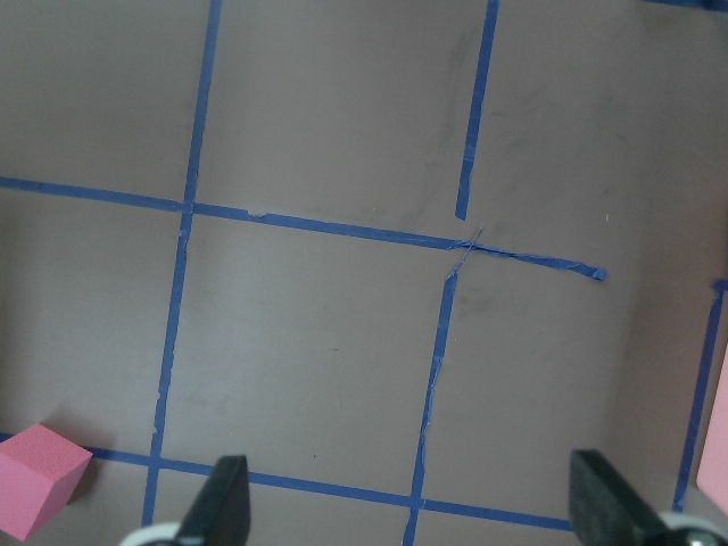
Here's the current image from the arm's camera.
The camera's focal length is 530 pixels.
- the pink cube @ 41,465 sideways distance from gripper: 28.6 cm left
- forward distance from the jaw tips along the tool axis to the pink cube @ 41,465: 26.4 cm
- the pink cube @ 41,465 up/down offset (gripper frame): 13.0 cm down
